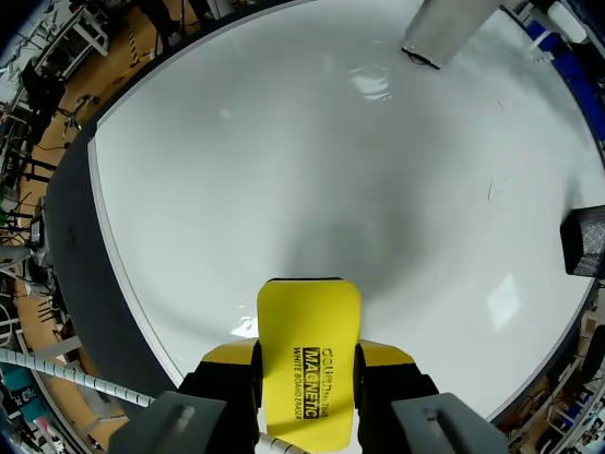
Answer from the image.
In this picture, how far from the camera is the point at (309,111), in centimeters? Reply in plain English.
Approximately 17 cm.

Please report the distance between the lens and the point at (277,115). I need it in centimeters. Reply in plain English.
17 cm from the camera.

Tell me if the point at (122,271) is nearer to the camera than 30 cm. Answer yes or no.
Yes.

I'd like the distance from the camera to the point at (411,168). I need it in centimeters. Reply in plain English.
Close to 16 cm.

